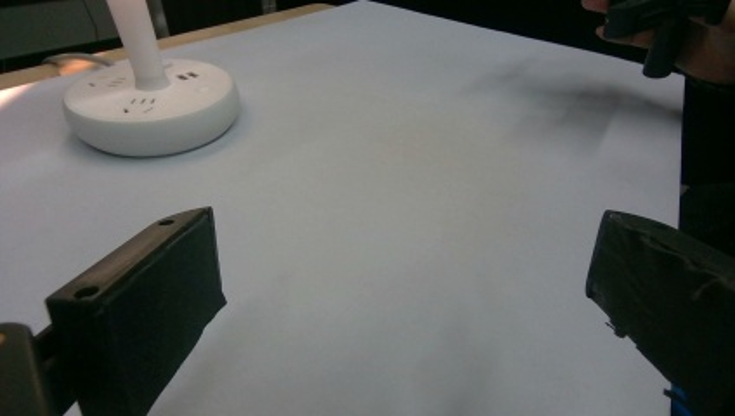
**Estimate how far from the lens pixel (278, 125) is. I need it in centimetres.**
30.9 cm, roughly.

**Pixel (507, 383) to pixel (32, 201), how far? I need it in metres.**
Around 0.277 m, point to point.

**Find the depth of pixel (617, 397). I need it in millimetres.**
About 159 mm.

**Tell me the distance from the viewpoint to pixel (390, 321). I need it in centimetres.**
Approximately 17.9 cm.

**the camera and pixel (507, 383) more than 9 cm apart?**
yep

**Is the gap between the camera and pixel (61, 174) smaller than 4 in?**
nope

